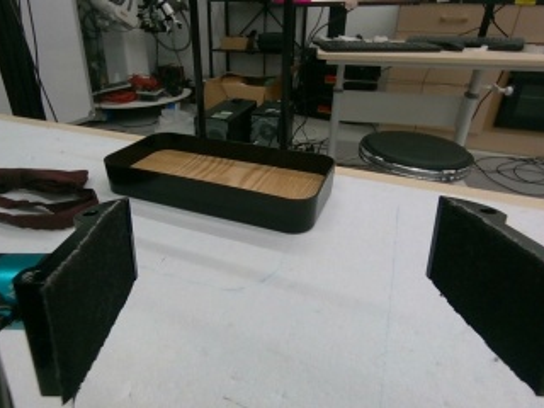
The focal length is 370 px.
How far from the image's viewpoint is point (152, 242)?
0.869ft

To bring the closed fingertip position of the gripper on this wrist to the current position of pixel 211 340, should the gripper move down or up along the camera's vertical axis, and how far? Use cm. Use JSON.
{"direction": "down", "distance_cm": 6.5}

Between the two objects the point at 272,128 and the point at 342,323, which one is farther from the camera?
the point at 272,128

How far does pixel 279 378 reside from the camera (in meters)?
0.174

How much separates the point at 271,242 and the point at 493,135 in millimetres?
2407

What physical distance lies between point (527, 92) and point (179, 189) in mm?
2443

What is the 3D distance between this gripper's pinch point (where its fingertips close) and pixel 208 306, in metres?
0.119

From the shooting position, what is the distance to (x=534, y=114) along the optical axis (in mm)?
2182

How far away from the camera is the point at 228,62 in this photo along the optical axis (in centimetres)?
300.8

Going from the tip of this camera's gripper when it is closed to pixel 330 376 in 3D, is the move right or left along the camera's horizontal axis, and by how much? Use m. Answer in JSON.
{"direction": "right", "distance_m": 0.028}

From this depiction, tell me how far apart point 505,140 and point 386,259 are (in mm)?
2400

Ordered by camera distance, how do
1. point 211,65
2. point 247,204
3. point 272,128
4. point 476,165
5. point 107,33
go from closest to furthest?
point 247,204 < point 272,128 < point 476,165 < point 107,33 < point 211,65

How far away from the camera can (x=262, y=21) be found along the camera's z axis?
9.531ft

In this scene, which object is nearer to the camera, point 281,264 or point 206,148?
point 281,264

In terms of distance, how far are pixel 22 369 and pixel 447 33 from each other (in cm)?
243.3

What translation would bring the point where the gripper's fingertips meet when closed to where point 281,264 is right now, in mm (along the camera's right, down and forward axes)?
(6, 34, 137)

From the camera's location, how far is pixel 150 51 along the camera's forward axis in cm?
293.4

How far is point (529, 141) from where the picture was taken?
2223 mm

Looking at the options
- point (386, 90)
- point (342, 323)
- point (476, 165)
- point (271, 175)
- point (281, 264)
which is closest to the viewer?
point (342, 323)

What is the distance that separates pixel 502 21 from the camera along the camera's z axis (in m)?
1.993

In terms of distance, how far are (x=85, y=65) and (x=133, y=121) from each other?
48.9 cm

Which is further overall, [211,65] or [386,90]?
[211,65]

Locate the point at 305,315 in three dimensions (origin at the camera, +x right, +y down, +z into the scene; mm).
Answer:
(18, 63, 211)

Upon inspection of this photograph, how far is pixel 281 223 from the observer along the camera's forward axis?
0.922 ft

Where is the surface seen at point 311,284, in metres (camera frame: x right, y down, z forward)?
(0.024, 0.051, 0.234)

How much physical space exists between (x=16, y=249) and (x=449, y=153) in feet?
3.575

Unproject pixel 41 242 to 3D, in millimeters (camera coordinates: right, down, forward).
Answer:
(-170, 28, 258)
